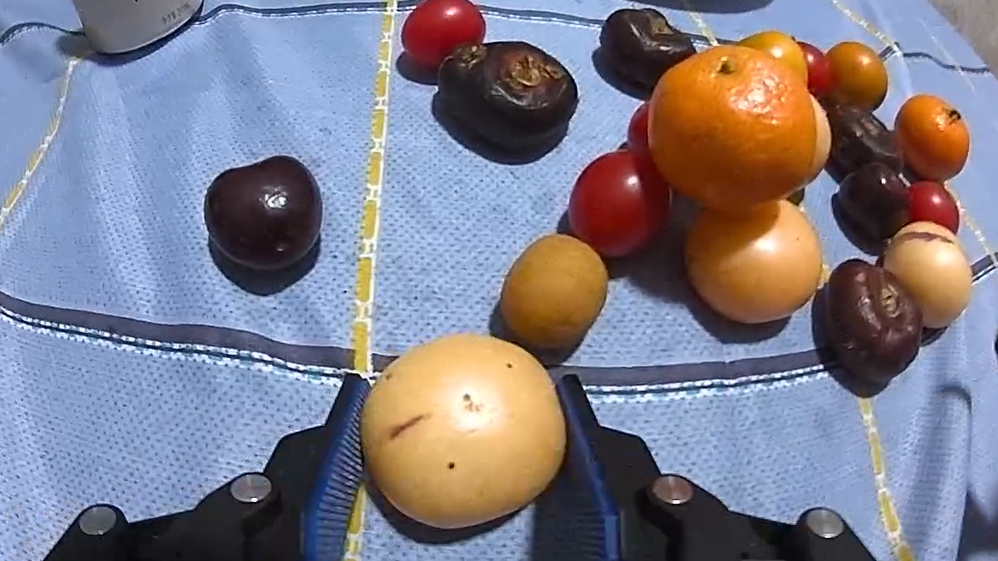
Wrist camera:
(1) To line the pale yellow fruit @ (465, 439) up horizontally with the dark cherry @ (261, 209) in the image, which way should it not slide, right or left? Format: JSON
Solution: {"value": "right"}
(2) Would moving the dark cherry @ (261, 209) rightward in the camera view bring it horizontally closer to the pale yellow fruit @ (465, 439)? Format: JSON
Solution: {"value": "yes"}
